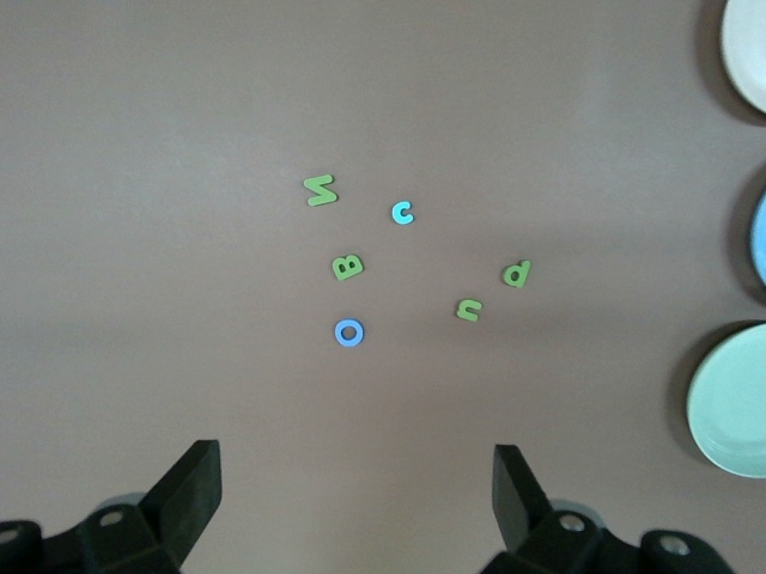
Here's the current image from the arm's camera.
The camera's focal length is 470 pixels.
sideways and up-down TCP shift to the green group located at (342, 269) = 41 millimeters to the left / 55 millimeters up.
tool tip to the green group located at (342, 269) along axis = 380 millimeters.
